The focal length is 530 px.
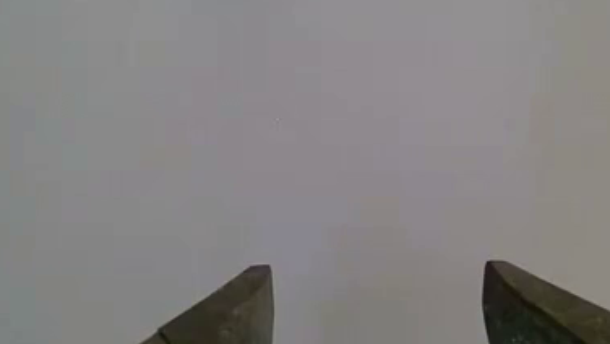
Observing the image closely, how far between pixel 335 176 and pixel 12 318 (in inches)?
6.92

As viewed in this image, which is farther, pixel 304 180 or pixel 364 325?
pixel 304 180

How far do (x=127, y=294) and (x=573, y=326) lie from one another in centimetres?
22.7

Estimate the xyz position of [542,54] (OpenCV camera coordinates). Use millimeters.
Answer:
(124, -61, 274)

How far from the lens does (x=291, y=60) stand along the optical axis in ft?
0.964

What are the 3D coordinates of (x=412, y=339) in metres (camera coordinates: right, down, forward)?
(0.048, 0.075, 0.230)

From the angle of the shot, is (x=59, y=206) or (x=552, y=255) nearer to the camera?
(x=552, y=255)

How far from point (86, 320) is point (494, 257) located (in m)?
0.197

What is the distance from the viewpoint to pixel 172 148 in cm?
28.4

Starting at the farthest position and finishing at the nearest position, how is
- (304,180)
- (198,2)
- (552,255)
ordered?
(198,2) > (304,180) > (552,255)

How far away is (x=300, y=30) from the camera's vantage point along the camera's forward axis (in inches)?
11.84

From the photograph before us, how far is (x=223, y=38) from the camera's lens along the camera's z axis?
0.306m

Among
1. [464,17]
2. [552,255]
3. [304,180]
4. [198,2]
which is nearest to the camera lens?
[552,255]

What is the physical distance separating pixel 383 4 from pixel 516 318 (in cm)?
24.4

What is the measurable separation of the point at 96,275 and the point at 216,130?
0.095m

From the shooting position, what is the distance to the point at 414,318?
0.233m

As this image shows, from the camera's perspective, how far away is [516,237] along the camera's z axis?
24.1cm

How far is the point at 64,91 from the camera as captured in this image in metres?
0.308

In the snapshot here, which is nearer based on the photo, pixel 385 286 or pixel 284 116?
pixel 385 286

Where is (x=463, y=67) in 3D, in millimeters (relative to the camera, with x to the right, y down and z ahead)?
(83, -55, 278)

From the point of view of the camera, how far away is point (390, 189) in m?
0.258

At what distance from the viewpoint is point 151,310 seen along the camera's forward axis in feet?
0.828

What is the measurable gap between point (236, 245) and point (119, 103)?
0.110m
